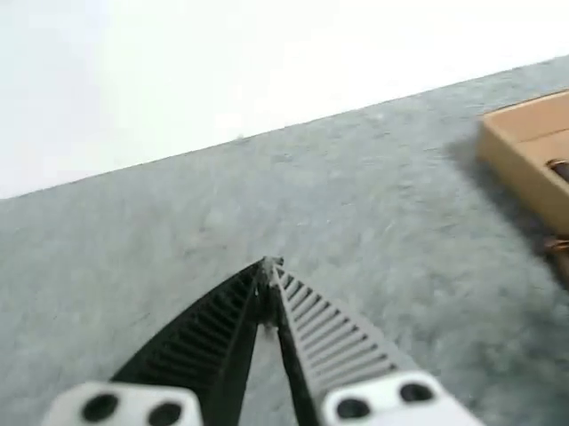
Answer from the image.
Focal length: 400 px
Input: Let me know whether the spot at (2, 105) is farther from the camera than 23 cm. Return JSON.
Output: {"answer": true}
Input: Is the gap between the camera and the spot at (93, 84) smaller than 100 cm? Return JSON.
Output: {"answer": true}
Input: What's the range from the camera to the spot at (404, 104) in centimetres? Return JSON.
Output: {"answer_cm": 46.9}
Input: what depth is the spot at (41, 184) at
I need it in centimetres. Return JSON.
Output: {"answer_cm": 50.2}
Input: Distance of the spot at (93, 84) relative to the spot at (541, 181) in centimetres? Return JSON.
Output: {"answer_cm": 43.3}
